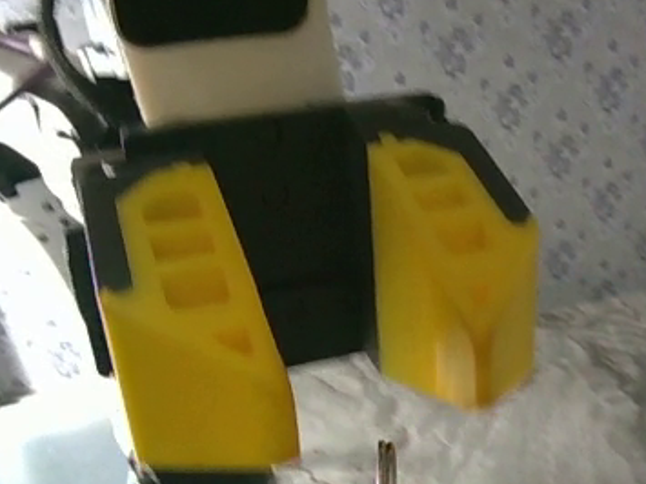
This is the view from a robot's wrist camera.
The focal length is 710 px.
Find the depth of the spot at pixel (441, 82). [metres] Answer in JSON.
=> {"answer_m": 0.735}
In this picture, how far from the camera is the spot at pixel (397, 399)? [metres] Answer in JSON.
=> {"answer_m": 0.687}
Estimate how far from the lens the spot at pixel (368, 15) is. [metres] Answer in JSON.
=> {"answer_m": 0.701}
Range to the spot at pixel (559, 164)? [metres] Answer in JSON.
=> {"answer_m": 0.786}
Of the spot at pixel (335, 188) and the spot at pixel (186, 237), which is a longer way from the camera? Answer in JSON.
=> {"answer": "spot at pixel (335, 188)"}
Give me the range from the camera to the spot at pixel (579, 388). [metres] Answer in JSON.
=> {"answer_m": 0.655}
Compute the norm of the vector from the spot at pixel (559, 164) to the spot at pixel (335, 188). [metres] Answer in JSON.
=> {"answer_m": 0.668}
